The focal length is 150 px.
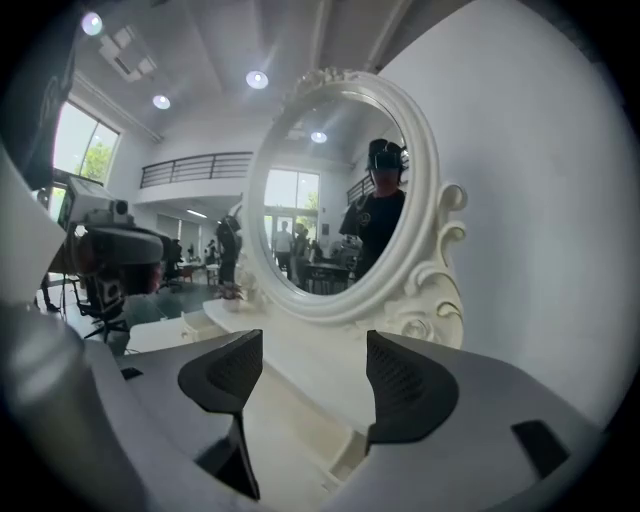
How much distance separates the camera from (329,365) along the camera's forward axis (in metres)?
0.253

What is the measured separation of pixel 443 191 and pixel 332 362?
13.81 inches

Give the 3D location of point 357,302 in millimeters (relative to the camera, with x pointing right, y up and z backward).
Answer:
(68, -81, -257)

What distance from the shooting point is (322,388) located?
0.199 metres

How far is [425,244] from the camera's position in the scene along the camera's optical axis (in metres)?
0.197

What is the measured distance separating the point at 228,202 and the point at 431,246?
4267 mm

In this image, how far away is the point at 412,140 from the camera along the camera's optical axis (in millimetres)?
196

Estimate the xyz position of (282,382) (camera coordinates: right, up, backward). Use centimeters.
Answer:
(-8.4, -28.9, -28.4)

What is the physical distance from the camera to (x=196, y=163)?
2.826 m

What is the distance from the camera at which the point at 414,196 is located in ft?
0.663

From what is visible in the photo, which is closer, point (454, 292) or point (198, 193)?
point (454, 292)

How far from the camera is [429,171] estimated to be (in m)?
0.183

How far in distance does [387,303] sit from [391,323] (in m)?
0.033

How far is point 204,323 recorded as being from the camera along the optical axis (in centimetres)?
35.8

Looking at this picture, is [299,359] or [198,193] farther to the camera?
[198,193]

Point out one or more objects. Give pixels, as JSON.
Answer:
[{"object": "oval mirror", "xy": [329, 199]}]

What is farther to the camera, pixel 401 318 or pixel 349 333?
pixel 349 333

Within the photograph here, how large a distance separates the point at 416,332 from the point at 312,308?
0.657 ft
